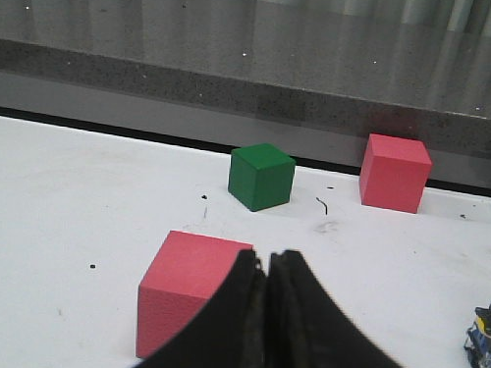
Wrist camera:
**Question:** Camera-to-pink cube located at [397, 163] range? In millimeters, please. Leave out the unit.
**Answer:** 493

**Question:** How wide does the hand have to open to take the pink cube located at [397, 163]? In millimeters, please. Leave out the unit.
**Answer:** 71

